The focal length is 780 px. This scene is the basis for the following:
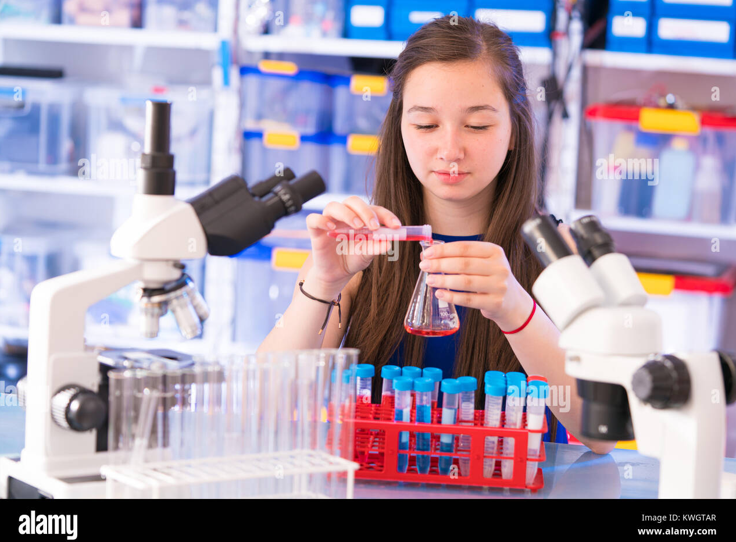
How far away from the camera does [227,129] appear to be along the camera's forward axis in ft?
8.45

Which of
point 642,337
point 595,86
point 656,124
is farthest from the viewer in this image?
point 595,86

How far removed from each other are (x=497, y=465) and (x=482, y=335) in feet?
1.64

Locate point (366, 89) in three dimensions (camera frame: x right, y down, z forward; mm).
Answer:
(-5, -590, 2554)

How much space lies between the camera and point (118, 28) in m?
2.60

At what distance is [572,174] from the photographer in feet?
8.15

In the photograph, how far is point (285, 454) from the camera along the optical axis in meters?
0.81

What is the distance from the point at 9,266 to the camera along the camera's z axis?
2.75 metres

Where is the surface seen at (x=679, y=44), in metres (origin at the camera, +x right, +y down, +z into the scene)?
(0.98, -0.71, 2.46)

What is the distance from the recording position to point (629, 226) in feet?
8.30

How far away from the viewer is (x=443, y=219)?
5.19 ft

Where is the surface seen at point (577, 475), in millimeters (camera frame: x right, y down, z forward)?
(281, 274, 1048)

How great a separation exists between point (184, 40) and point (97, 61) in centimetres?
69

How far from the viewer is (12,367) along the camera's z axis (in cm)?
279

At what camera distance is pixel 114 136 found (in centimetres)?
271

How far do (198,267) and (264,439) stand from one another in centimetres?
196

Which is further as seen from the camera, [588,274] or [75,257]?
[75,257]

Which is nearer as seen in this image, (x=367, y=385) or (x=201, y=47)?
(x=367, y=385)

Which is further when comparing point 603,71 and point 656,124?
point 603,71

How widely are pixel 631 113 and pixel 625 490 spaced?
178 cm

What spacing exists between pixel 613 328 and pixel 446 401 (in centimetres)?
37

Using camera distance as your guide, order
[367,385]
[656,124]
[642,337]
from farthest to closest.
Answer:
1. [656,124]
2. [367,385]
3. [642,337]

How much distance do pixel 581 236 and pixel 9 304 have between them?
2.46 m
